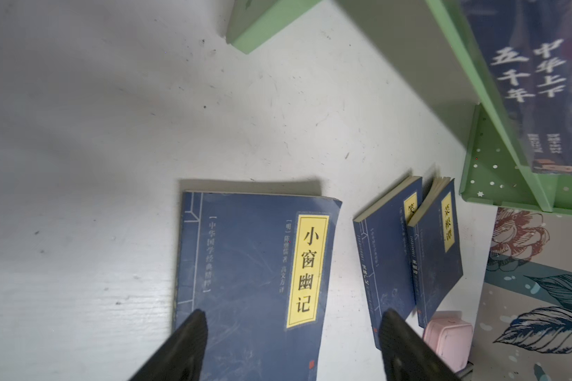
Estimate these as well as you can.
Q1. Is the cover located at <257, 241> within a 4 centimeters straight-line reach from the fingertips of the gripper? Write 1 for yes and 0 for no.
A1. 0

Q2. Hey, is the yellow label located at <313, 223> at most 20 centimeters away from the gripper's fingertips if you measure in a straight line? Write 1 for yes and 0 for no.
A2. 1

